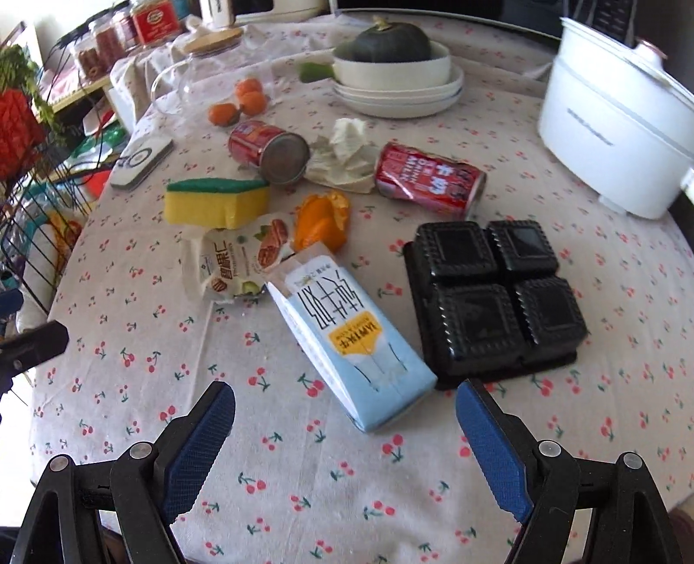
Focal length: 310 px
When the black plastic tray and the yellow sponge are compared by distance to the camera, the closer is the black plastic tray.
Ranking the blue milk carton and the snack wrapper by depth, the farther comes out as the snack wrapper.
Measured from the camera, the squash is 271 mm away.
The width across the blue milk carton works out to 47 mm.
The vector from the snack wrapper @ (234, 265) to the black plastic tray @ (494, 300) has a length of 182 mm.
